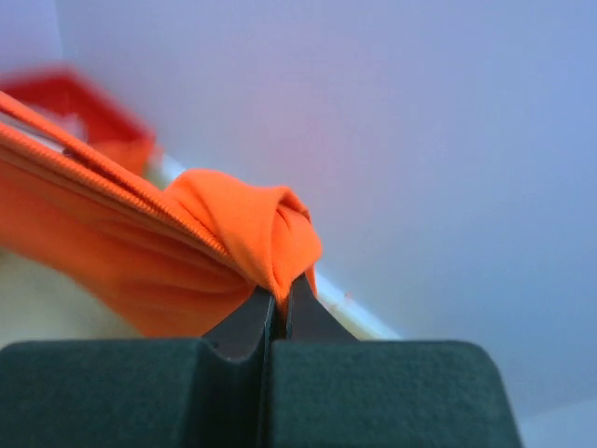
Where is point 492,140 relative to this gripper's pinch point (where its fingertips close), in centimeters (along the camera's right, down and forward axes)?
(23.8, -12.4, 29.3)

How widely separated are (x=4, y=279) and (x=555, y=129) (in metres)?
0.78

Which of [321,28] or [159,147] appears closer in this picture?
[321,28]

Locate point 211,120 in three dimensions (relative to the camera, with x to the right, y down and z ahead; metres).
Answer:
(-0.167, -0.195, 0.680)

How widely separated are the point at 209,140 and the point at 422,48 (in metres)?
0.43

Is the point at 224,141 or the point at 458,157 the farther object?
the point at 224,141

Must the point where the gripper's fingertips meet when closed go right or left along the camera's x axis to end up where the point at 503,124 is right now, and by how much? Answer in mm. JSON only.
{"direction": "right", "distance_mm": 244}

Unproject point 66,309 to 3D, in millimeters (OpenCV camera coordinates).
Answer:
(-361, 129, 559)

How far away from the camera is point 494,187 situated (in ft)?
1.55

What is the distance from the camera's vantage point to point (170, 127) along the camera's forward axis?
0.75 meters

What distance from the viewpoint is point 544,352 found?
0.57m

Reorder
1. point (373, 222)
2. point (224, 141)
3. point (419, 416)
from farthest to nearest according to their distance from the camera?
point (224, 141) → point (373, 222) → point (419, 416)

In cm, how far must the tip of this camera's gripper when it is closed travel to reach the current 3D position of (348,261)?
54.7

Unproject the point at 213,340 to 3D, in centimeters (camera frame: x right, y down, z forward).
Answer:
(-1.8, 2.4, 7.7)

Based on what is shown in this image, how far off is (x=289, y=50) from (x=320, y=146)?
145 millimetres

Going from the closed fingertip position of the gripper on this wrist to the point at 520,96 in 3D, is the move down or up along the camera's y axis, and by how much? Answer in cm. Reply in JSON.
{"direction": "up", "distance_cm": 16.3}

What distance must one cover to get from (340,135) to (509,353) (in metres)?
0.46

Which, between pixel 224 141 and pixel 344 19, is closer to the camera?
pixel 344 19

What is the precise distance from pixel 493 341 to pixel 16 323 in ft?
2.43

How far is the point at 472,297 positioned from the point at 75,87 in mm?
897

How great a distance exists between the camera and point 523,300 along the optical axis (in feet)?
1.76

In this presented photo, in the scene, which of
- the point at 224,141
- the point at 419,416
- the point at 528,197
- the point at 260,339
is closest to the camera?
the point at 419,416

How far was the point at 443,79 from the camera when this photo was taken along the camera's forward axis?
435 mm

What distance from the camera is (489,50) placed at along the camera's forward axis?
0.40m

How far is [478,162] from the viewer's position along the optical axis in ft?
1.53

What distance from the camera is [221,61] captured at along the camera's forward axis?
0.59 m

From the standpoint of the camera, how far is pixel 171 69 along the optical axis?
66.5 cm
